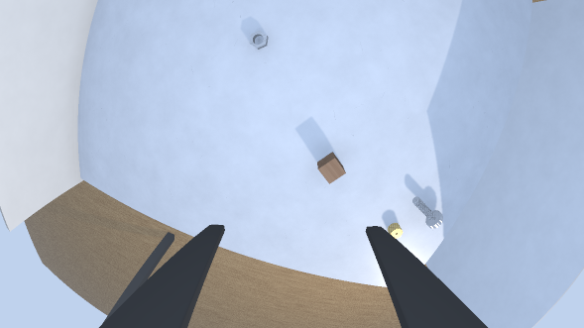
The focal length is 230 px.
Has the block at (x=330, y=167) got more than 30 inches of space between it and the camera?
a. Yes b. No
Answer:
b
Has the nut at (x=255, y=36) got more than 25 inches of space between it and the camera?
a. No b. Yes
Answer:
a
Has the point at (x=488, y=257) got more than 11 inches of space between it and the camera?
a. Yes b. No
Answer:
a
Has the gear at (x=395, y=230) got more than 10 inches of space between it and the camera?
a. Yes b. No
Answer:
a
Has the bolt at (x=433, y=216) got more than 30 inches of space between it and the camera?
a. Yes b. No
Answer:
b
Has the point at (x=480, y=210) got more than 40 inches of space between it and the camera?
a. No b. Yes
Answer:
a
